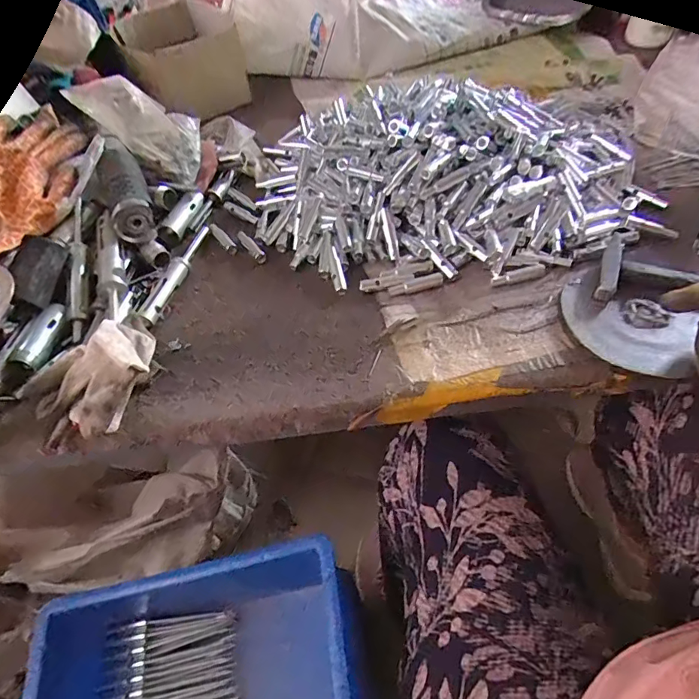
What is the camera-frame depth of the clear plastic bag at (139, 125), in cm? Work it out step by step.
Edge pixels: (64, 89), (193, 187)
Actual size parallel to the image plane ≈ 18.1 cm
Apparent size = √((193 - 64)² + (187 - 89)²) = 162 px
Focal length ≈ 470 px
Depth = focal length × actual size / apparent size = 470 × 18.1 / 162 = 52.5 cm
